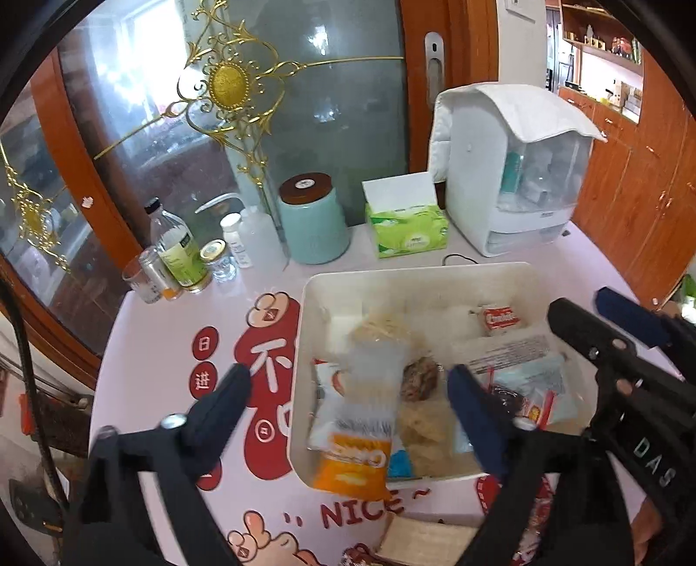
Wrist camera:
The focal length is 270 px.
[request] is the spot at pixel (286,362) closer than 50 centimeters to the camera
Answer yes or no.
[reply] yes
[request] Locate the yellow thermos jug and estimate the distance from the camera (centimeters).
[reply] no yellow thermos jug in view
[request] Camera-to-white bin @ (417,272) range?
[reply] 31.3 centimeters
